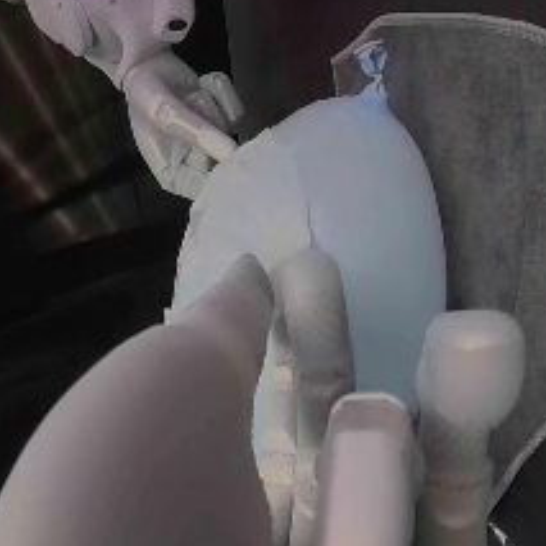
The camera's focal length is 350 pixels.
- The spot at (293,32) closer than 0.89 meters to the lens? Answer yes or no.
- yes
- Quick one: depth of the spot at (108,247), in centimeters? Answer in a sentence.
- Along the camera's viewing axis, the spot at (108,247) is 119.8 centimeters out.
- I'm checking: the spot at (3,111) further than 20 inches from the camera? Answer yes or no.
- yes
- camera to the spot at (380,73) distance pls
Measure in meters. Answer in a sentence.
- Relative to the camera, the spot at (380,73) sits at a depth of 0.232 meters.
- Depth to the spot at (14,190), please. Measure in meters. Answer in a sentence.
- The spot at (14,190) is at a depth of 0.979 meters.
